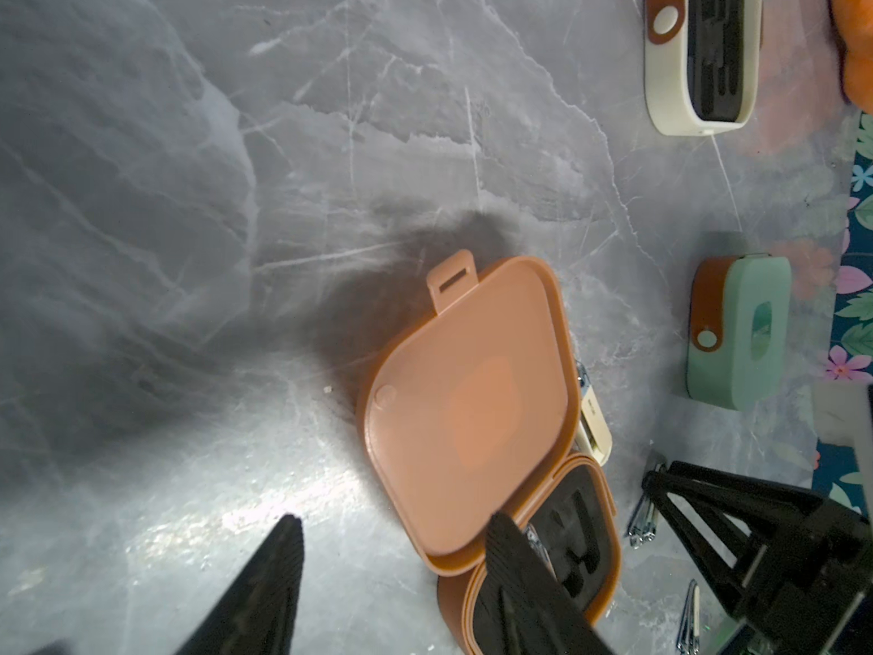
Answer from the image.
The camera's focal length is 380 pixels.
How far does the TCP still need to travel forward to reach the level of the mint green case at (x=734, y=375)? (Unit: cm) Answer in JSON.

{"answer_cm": 16.3}

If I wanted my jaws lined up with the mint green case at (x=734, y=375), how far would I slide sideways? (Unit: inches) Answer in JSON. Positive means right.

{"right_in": 9.5}

